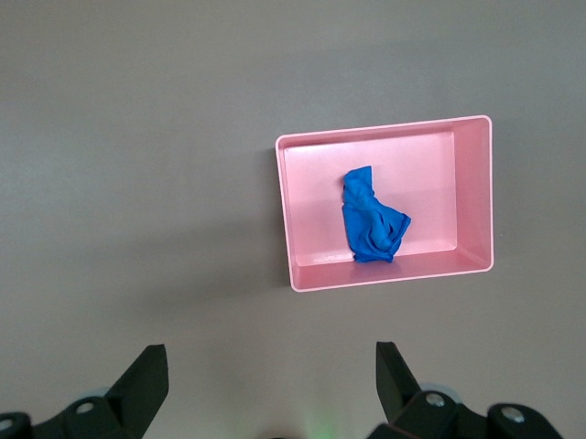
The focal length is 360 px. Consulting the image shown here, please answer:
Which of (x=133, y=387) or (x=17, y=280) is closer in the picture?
(x=133, y=387)

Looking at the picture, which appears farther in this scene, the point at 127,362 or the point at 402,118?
the point at 127,362

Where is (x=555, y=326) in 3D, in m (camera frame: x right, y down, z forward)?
(0.496, 0.201, 0.670)

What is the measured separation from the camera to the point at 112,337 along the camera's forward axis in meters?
0.655

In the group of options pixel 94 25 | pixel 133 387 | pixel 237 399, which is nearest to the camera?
pixel 133 387

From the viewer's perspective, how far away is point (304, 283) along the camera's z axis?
1.864 ft

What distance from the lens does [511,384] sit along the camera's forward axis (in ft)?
2.258

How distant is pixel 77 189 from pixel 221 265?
0.280m

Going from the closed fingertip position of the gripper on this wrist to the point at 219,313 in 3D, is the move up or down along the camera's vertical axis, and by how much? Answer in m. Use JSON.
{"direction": "down", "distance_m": 0.110}

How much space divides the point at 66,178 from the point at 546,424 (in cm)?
70.0

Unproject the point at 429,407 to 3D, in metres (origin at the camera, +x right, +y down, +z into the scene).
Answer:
(0.039, 0.054, 0.101)

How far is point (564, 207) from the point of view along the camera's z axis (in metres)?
0.630

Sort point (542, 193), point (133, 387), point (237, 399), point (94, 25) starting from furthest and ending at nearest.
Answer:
point (237, 399), point (542, 193), point (94, 25), point (133, 387)

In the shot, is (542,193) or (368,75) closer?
(368,75)

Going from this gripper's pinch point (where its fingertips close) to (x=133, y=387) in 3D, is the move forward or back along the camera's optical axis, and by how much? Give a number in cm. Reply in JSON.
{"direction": "back", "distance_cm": 4.5}

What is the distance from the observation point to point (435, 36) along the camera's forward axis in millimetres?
578

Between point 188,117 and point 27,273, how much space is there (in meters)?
0.407

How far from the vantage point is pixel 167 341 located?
2.160 feet

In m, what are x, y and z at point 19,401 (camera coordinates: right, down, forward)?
(-0.526, 0.346, 0.672)

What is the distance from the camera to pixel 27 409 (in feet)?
2.212

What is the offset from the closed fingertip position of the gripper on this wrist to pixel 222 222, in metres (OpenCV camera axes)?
(-0.116, -0.057, 0.459)

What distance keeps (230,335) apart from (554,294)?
61.2 cm

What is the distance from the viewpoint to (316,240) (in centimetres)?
63.3

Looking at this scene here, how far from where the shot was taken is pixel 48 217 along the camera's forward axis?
0.615 meters

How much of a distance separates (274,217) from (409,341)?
1.145ft

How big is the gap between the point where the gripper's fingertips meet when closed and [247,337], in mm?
527

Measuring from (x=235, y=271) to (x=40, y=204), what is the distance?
0.358 meters
